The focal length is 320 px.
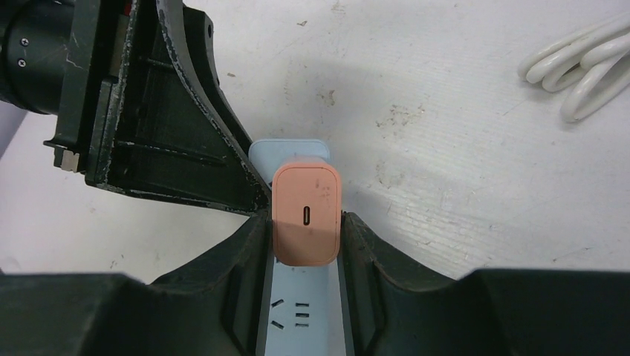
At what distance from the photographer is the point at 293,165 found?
0.418ft

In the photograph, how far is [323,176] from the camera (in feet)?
0.42

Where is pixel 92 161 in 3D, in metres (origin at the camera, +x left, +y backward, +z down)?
(0.099, -0.143, -0.007)

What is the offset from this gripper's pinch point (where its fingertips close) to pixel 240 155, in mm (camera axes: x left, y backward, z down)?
(33, -14, -29)

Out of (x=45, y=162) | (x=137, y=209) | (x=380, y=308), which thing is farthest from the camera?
(x=45, y=162)

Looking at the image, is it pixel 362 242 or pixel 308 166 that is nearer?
pixel 362 242

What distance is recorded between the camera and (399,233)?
0.23 metres

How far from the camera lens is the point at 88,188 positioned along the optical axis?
0.40 meters

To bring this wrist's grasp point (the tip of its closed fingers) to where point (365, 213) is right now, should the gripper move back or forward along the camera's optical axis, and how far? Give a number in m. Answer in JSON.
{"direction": "forward", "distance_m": 0.094}

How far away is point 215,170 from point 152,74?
0.176 feet

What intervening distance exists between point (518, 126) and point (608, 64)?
5.5 cm

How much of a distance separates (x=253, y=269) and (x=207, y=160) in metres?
0.08

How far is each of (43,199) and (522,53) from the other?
0.57 m

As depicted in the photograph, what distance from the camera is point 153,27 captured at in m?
0.15

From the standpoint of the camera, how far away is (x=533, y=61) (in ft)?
0.66

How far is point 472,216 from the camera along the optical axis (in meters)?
0.21

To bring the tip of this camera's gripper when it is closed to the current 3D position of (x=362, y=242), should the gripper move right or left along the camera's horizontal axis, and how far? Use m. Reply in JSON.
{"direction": "right", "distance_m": 0.018}

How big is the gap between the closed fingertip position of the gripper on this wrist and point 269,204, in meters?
0.03

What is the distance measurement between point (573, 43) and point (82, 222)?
49.0 centimetres

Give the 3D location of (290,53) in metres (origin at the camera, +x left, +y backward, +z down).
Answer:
(0.022, -0.322, -0.124)

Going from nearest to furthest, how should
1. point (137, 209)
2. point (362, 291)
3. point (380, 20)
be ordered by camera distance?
point (362, 291) < point (380, 20) < point (137, 209)

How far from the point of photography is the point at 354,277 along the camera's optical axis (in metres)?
0.10

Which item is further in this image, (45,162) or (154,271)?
(45,162)

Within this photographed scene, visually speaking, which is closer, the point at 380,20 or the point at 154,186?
the point at 154,186

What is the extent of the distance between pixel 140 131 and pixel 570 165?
9.73 inches

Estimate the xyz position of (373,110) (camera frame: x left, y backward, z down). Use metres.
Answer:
(-0.050, -0.266, -0.055)

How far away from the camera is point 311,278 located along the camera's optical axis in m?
0.18
